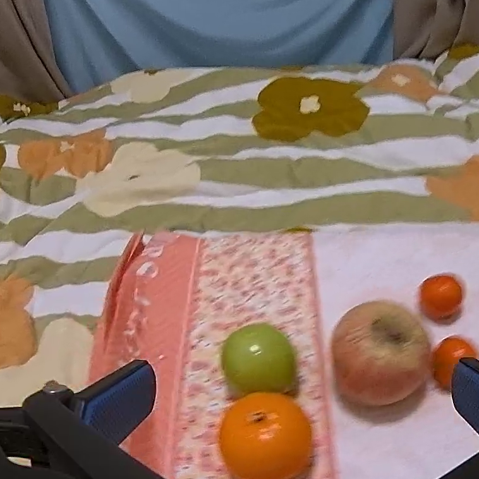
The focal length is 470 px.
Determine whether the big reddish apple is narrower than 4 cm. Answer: no
